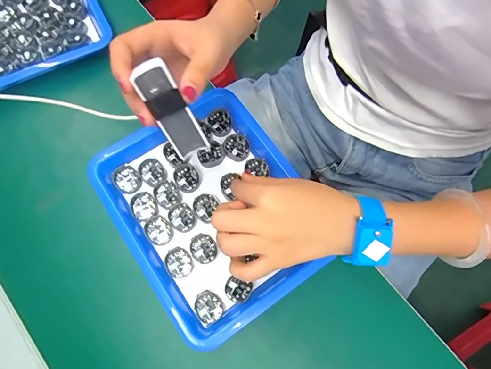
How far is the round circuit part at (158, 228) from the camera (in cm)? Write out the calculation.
Edge pixels: (150, 218), (167, 242)
Physical size ≈ 2.9 cm
Apparent size = √((167 - 150)² + (242 - 218)²) = 29 px
Focal length ≈ 340 px
Distance from the camera = focal length · physical size / apparent size = 340 · 2.9 / 29 = 34.0 cm
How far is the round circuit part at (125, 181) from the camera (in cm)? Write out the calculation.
Edge pixels: (118, 168), (136, 190)
Physical size ≈ 3.0 cm
Apparent size = √((136 - 118)² + (190 - 168)²) = 28 px
Distance from the camera = focal length · physical size / apparent size = 340 · 3.0 / 28 = 36.4 cm
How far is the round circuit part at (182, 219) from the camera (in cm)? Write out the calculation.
Edge pixels: (174, 206), (190, 230)
Physical size ≈ 2.9 cm
Apparent size = √((190 - 174)² + (230 - 206)²) = 29 px
Distance from the camera = focal length · physical size / apparent size = 340 · 2.9 / 29 = 34.0 cm
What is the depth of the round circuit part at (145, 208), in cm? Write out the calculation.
Edge pixels: (137, 193), (150, 218)
Physical size ≈ 2.8 cm
Apparent size = √((150 - 137)² + (218 - 193)²) = 28 px
Distance from the camera = focal length · physical size / apparent size = 340 · 2.8 / 28 = 34.0 cm
